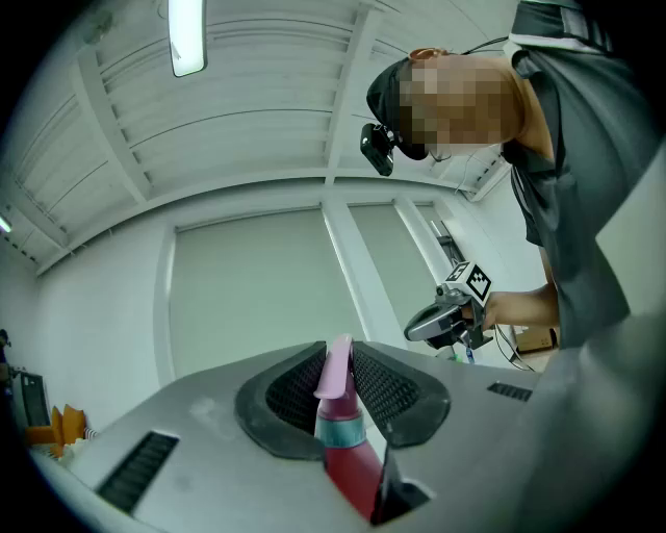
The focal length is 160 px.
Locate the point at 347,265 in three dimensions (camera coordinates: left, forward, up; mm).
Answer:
(-107, 1285, 2)

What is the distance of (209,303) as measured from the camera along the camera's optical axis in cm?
101.4

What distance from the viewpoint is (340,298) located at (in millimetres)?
1251

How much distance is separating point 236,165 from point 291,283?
1196 mm

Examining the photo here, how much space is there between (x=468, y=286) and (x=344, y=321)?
3.424 ft

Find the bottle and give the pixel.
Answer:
[340,442]

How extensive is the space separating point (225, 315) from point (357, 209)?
5.307 feet

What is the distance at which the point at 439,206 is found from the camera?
1996 millimetres

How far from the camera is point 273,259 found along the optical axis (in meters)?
1.27

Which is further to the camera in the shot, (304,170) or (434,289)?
(434,289)

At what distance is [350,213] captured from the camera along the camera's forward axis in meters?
1.43

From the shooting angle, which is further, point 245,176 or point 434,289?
point 434,289

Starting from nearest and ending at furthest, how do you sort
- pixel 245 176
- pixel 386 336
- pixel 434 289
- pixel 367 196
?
1. pixel 386 336
2. pixel 245 176
3. pixel 434 289
4. pixel 367 196

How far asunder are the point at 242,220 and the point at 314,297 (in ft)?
3.31

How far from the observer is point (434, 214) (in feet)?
6.74

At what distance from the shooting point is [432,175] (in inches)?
72.01

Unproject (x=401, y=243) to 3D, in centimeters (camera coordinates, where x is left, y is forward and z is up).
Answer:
(-72.8, 162.1, 25.2)

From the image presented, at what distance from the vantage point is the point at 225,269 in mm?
1148
